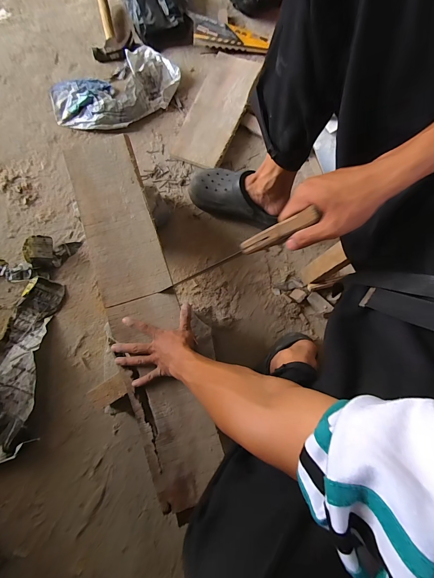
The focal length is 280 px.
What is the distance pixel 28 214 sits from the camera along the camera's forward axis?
29.49 inches

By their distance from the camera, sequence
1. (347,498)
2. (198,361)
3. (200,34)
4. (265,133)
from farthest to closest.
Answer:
(200,34) → (265,133) → (198,361) → (347,498)

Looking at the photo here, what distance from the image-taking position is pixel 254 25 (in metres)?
0.83

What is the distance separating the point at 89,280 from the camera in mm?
719

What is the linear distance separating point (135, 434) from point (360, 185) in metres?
0.69

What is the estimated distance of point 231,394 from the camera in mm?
286

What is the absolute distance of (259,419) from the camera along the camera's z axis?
246 mm

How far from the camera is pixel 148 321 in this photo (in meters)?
0.56

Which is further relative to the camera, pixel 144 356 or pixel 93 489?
pixel 93 489

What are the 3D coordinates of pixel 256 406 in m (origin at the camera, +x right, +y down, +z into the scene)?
(0.037, 0.110, 0.257)

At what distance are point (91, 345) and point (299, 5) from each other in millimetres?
725

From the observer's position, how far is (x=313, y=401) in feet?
0.74

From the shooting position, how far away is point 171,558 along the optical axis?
24.24 inches

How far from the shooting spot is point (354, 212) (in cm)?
28.6

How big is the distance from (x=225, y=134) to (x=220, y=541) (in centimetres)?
82.3

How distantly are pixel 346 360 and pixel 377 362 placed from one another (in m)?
0.03

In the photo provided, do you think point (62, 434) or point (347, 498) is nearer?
point (347, 498)

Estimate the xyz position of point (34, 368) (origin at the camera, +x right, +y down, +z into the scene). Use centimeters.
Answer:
(-42.7, 18.8, 65.1)

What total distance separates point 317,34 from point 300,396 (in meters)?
0.41

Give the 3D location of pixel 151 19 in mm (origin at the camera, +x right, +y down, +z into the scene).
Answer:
(-183, -755, 776)

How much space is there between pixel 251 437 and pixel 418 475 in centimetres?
13.2

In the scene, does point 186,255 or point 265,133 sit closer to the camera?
point 265,133

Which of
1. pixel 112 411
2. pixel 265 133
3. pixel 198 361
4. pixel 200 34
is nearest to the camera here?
pixel 198 361
